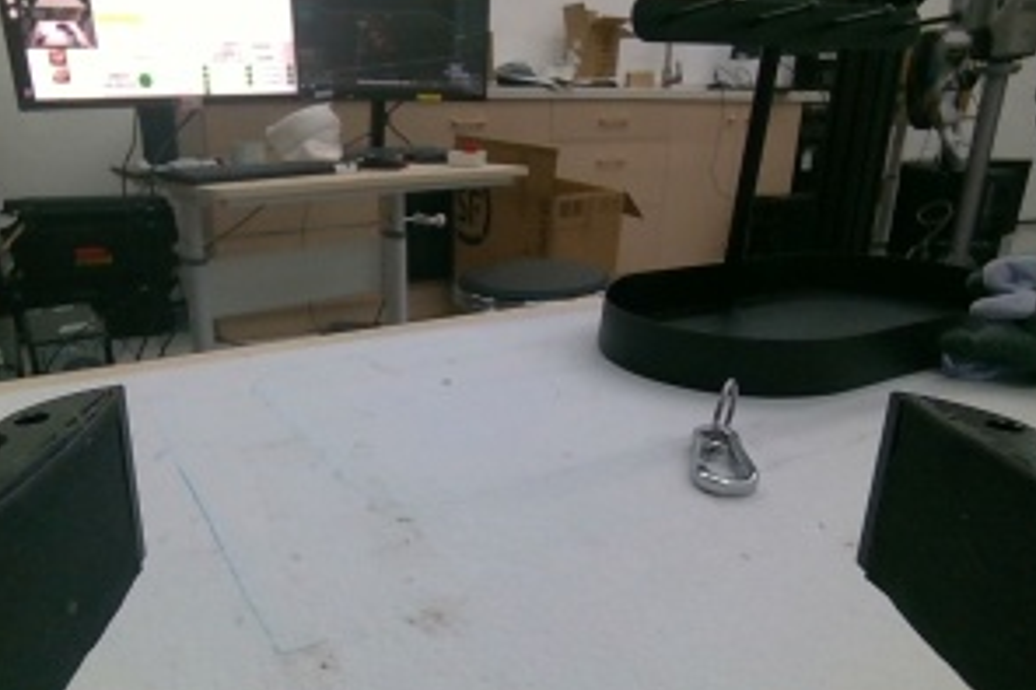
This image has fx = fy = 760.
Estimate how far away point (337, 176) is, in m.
1.636
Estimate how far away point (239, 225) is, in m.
2.156
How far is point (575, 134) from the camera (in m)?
2.741
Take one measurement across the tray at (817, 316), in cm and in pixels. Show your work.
Actual span: about 18.5 cm
Opposite edges: (603, 325), (953, 325)
Span in the image = 953 - 603 = 350 px
